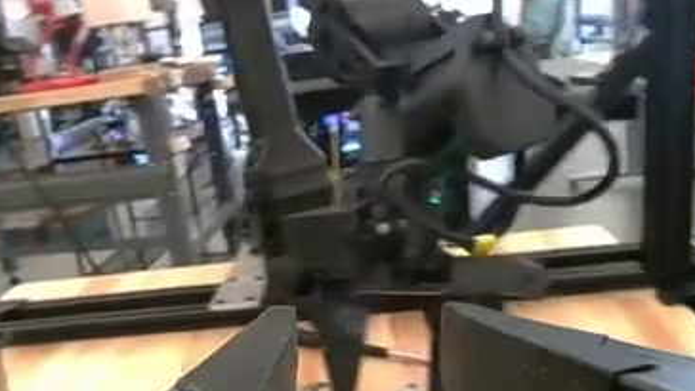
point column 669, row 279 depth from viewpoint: 58.2 cm
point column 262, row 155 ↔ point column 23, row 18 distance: 183.9 cm
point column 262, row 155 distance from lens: 56.6 cm
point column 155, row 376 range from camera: 54.3 cm
